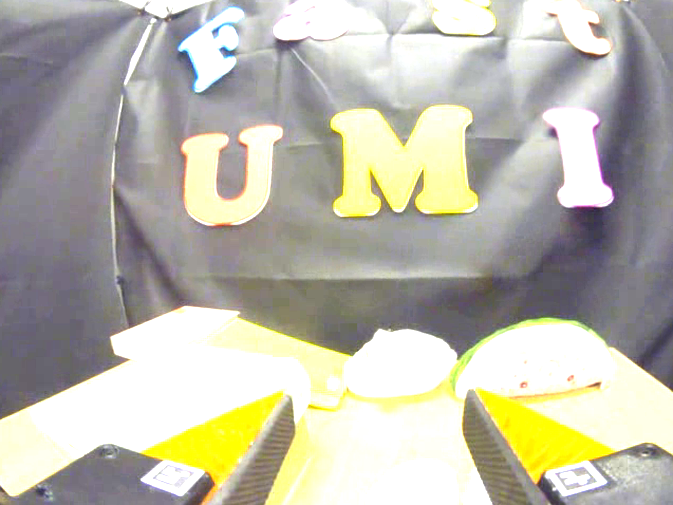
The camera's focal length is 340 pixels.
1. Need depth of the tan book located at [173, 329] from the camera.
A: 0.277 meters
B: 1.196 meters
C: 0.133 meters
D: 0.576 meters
D: 0.576 meters
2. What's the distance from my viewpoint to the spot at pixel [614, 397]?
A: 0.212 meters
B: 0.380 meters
B: 0.380 meters
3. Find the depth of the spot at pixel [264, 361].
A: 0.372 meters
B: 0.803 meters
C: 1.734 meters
A: 0.372 meters
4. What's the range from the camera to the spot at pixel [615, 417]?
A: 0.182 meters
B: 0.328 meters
B: 0.328 meters
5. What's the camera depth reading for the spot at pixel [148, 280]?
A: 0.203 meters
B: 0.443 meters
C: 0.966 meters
C: 0.966 meters
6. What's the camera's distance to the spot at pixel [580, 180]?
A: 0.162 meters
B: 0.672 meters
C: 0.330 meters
B: 0.672 meters
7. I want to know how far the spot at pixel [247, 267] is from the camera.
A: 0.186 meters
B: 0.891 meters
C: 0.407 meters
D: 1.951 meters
B: 0.891 meters
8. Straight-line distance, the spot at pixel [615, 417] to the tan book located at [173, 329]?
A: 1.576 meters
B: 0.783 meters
B: 0.783 meters
